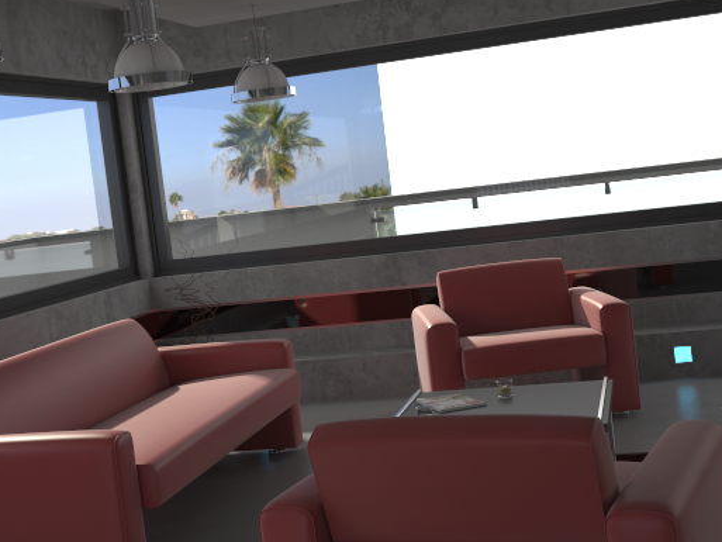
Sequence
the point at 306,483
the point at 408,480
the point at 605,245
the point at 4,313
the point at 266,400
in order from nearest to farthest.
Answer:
the point at 408,480, the point at 306,483, the point at 266,400, the point at 4,313, the point at 605,245

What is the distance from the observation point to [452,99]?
903cm

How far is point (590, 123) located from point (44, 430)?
4.70 meters

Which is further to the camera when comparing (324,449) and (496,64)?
(496,64)

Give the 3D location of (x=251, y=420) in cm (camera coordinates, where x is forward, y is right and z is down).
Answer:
(621, -55, 74)

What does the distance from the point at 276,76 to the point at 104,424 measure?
2.39m

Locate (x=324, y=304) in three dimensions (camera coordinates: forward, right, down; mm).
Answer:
(9188, -272, 248)

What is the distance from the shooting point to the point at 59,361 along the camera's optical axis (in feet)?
20.3

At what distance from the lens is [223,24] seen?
9.13 m

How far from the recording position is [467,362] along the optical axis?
714 centimetres

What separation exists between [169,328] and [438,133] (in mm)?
2509

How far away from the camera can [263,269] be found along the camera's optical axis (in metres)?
9.26

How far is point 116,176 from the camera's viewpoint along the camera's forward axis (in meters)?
9.31

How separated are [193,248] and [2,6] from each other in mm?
2629

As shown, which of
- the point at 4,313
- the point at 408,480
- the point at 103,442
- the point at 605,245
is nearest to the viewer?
the point at 408,480

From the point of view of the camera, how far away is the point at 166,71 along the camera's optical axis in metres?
5.53

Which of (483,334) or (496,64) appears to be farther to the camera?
(496,64)

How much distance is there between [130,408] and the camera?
6507 millimetres

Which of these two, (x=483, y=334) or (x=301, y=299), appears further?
(x=301, y=299)

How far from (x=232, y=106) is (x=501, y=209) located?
84.7 inches

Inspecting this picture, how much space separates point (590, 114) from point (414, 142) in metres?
1.25

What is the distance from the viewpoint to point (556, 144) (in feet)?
29.2

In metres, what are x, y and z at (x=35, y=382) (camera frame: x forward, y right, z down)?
(5.86, -1.55, 0.53)
